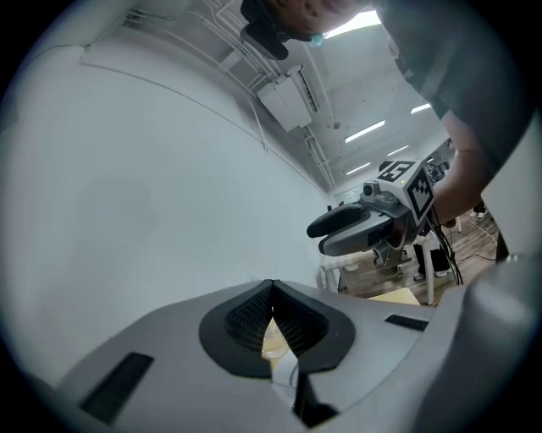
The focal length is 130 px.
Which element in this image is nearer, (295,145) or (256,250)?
(256,250)

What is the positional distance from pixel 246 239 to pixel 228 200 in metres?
0.223

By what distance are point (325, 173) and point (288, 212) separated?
13.172 feet

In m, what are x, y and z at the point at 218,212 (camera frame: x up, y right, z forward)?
(0.018, -0.244, 0.553)

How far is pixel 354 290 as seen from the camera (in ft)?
5.905

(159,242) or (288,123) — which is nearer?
(159,242)

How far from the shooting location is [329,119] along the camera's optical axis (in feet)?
8.746

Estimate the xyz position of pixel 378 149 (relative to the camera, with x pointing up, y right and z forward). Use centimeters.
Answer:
(315.9, 498.6, 451.6)

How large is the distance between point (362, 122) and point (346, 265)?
13.572 feet

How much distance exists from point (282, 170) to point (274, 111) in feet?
3.347

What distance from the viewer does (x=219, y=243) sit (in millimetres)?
499

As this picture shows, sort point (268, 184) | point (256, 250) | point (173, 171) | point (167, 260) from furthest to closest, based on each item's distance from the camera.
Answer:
point (268, 184), point (256, 250), point (173, 171), point (167, 260)

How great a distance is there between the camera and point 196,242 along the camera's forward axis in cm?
42.2

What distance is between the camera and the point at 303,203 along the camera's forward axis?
1.846m

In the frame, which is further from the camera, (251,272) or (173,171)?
(251,272)

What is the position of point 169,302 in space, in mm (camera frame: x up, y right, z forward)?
(-247, -294, 268)

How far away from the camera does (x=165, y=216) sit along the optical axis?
35.8 centimetres

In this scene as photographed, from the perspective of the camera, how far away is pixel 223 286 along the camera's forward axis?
432 millimetres

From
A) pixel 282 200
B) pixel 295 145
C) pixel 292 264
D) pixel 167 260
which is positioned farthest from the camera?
pixel 295 145

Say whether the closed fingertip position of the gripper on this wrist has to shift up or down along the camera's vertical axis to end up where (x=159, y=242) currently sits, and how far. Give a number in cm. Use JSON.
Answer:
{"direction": "down", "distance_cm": 2.5}

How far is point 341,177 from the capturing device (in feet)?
19.171

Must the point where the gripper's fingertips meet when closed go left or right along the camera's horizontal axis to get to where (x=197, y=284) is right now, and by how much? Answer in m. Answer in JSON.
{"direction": "left", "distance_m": 0.254}

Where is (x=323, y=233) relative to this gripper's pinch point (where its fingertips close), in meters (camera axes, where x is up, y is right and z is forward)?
(0.024, 0.082, 0.102)

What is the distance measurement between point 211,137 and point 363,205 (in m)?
0.870

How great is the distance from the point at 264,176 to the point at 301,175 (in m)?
1.710

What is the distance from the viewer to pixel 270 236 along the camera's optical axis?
829 millimetres

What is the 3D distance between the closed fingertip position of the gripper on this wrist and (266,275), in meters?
0.603
